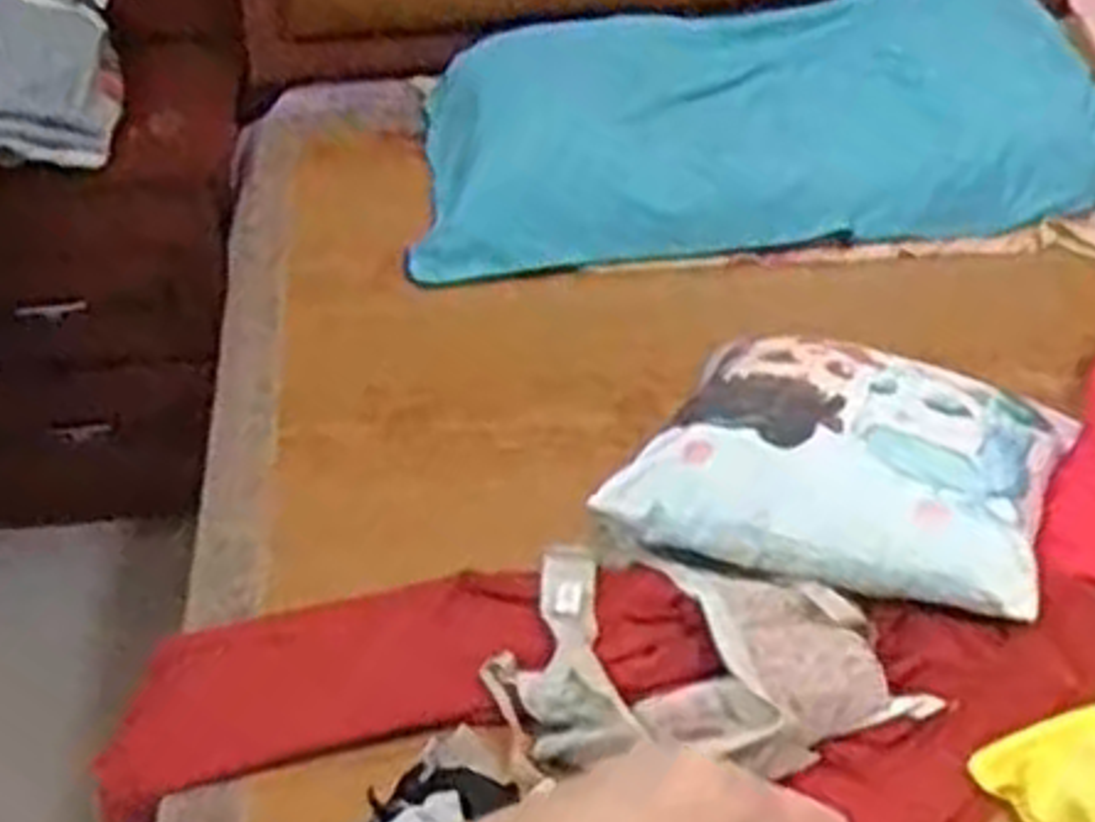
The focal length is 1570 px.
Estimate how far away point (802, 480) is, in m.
1.111
